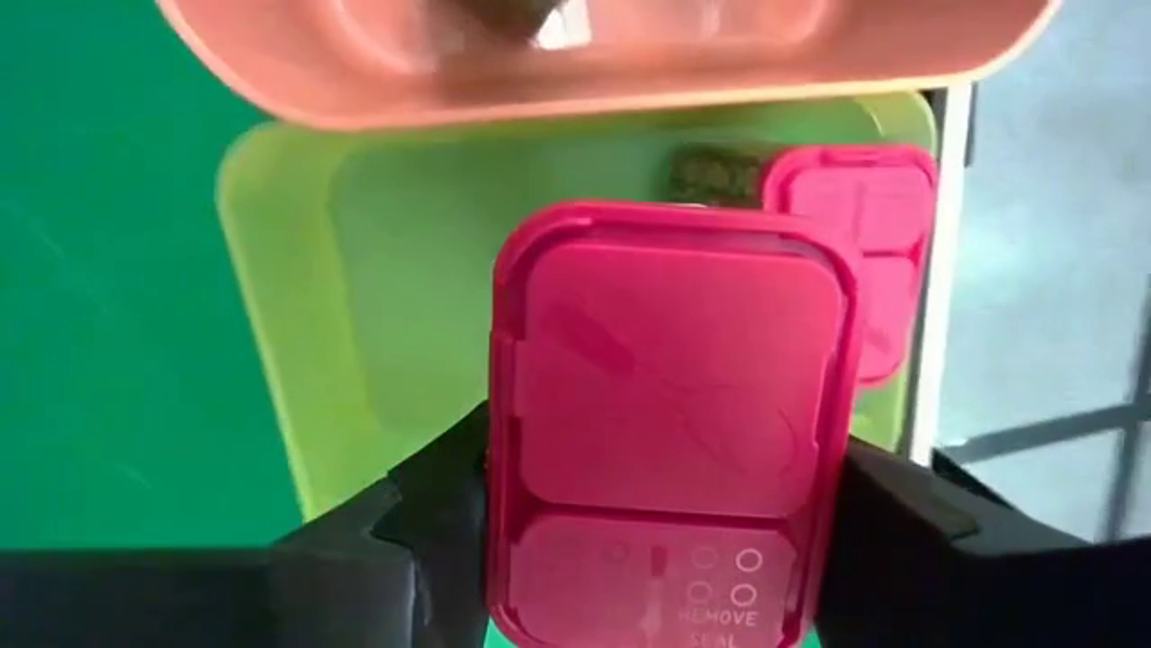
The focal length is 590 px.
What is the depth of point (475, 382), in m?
0.224
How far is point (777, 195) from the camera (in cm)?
14.0
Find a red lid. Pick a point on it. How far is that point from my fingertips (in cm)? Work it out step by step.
Where the fingertips would meet: at (639, 428), depth: about 10.9 cm
Red lid: at (677, 330), depth: about 7.1 cm
Forward = object depth - fingertip depth = 7.1 - 10.9 = -3.8 cm
Right of the fingertips: about 0.1 cm
Down from the fingertips: about -1.8 cm
Total distance = sqrt(forward^2 + right^2 + down^2) = sqrt((-3.8)^2 + 0.1^2 + (-1.8)^2) = 4.2 cm
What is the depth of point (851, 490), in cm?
7.7
